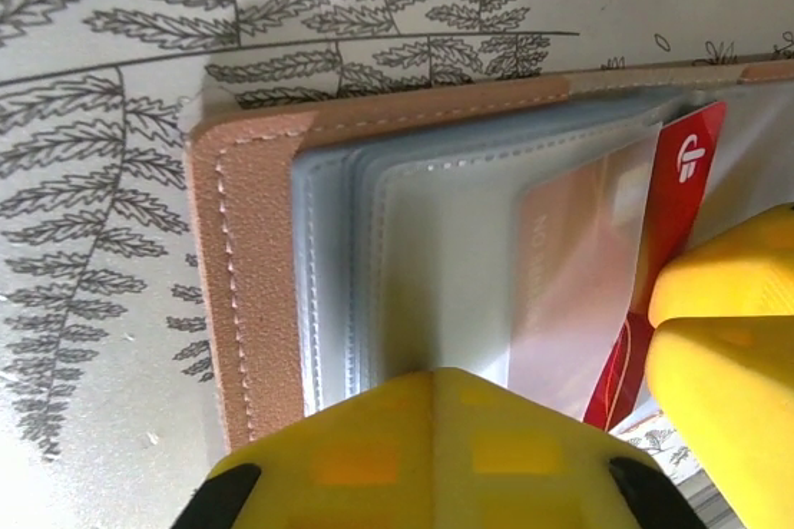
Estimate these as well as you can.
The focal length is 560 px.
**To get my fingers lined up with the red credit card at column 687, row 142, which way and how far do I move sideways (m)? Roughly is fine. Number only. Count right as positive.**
0.05

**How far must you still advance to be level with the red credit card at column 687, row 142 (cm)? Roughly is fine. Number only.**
3

